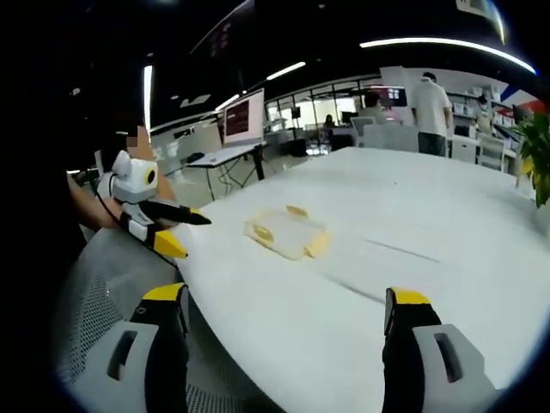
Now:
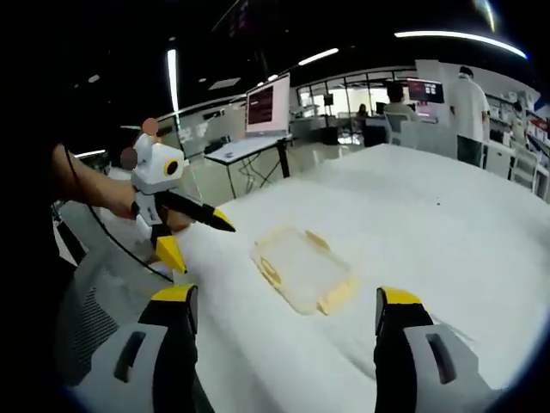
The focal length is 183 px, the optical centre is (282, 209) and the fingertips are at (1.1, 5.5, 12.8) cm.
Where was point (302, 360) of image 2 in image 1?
[300, 291]
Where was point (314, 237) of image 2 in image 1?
[295, 209]
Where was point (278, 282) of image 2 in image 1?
[271, 241]
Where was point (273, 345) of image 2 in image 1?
[274, 285]
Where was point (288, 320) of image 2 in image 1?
[281, 266]
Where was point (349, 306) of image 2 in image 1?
[330, 250]
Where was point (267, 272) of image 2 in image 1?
[260, 236]
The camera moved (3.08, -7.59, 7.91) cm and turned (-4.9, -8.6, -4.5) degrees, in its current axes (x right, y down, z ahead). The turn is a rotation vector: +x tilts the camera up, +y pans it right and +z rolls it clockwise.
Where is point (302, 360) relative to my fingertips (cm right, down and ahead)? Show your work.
In image 1: (300, 291)
Lens distortion: too large to triangulate
Depth by eye ≈ 15.5 cm
Right of the camera ≈ 2.3 cm
Down from the camera ≈ 17.2 cm
Offset = (right, down, depth) - fingertips = (2.3, 17.2, 15.5) - (1.1, 5.5, 12.8) = (1.2, 11.7, 2.7) cm
Between the fingers? no
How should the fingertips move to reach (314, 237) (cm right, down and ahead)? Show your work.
In image 1: (295, 209)
Lens distortion: small
With the camera's turn undone = (295, 209) rotated by (4.9, 8.6, 4.5) degrees = (324, 195)
Parallax in y = 195 - 237 = -42 px
Pixels from centre = 195 - 209 = -14 px
Depth = (focal length × move down - pixels from centre × move ahead) / parallax = (183 × (-7.59) - (-14) × 7.91) / (-42) = (-1388.97 - (-110.74)) / (-42) = -1278.23 / (-42) = 30.4 cm
Right of the camera ≈ 5.6 cm
Down from the camera ≈ 4.8 cm
Offset = (right, down, depth) - fingertips = (5.6, 4.8, 30.4) - (1.1, 5.5, 12.8) = (4.5, -0.7, 17.6) cm
Between the fingers? no
